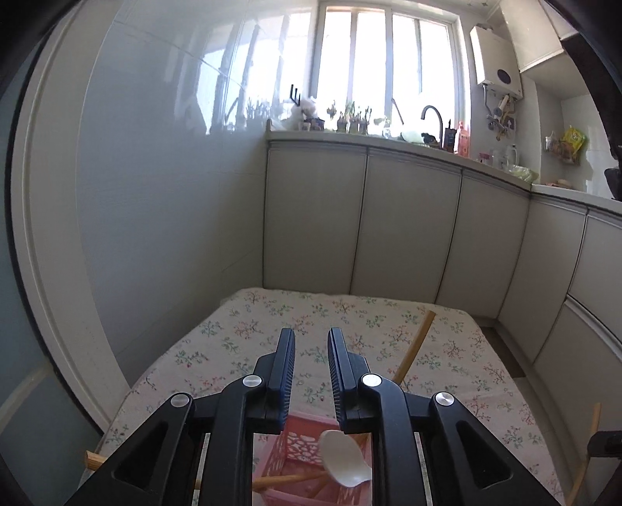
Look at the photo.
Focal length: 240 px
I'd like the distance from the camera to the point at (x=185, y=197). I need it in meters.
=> Roughly 0.482 meters from the viewpoint.
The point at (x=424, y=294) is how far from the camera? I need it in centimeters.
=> About 99.3 centimeters.
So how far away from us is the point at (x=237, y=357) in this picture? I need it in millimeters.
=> 358 millimeters.
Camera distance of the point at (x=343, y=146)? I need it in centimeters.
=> It's roughly 83.6 centimeters from the lens.
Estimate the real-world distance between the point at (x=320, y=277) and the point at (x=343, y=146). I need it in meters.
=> Straight line: 0.560 meters.
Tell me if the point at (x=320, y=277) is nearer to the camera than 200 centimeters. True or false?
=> true
